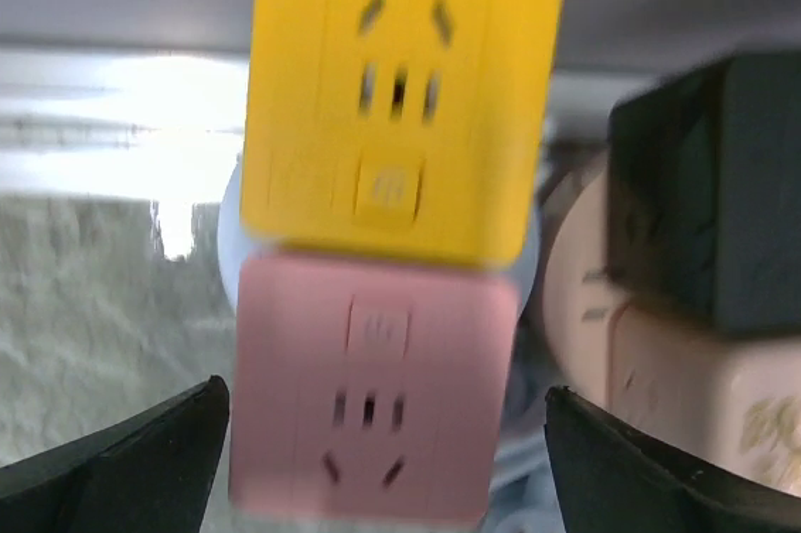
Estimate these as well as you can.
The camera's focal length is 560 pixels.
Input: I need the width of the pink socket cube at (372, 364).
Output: 6 centimetres
